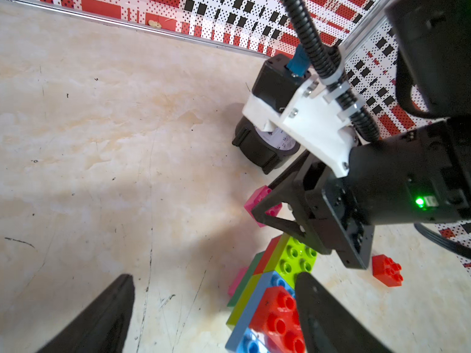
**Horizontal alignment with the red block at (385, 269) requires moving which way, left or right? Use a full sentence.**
With the gripper as reference, the red block at (385, 269) sits to the right.

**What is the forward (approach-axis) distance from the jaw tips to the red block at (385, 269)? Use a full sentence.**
Only counting the approach direction, the red block at (385, 269) is forward of the fingertip plane by 15.2 cm.

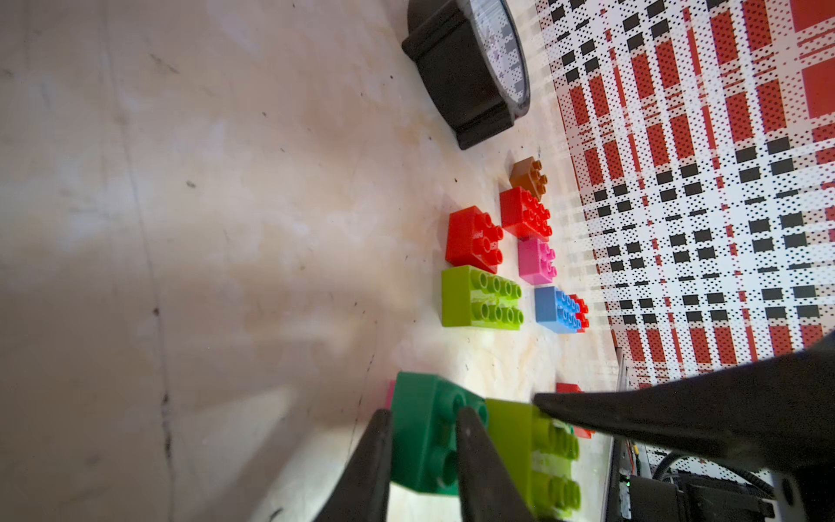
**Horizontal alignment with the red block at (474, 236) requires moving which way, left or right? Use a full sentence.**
With the gripper as reference, the red block at (474, 236) sits to the right.

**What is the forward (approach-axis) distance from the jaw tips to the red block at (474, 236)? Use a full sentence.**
Only counting the approach direction, the red block at (474, 236) is forward of the fingertip plane by 10.0 cm.

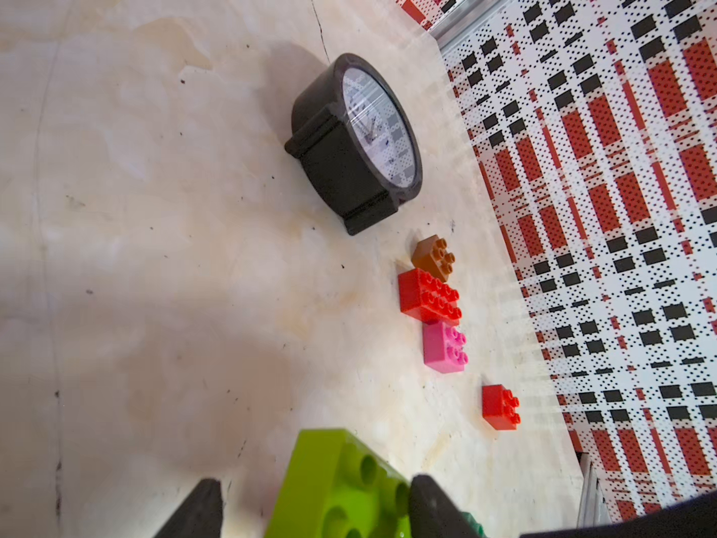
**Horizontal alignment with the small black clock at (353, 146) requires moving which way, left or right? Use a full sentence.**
With the gripper as reference, the small black clock at (353, 146) sits to the right.

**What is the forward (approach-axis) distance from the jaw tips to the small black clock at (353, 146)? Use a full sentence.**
Only counting the approach direction, the small black clock at (353, 146) is forward of the fingertip plane by 16.7 cm.

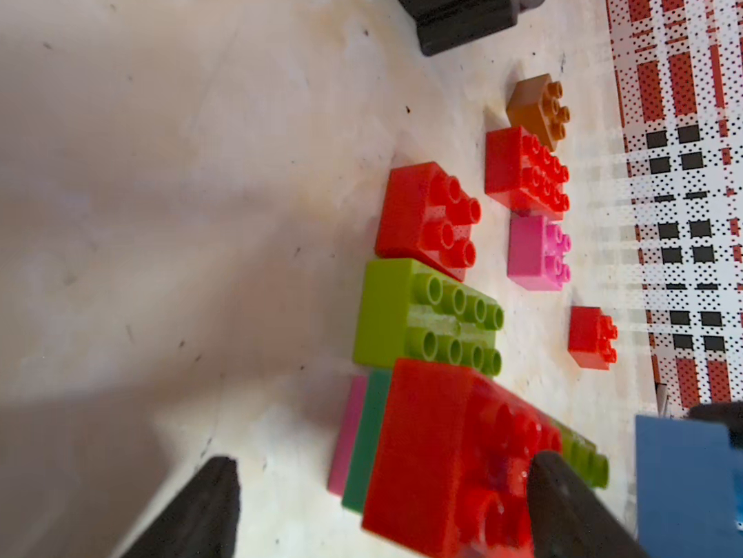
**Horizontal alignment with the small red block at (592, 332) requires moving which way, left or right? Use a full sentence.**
With the gripper as reference, the small red block at (592, 332) sits to the right.

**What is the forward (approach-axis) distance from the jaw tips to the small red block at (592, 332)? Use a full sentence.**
Only counting the approach direction, the small red block at (592, 332) is forward of the fingertip plane by 18.5 cm.

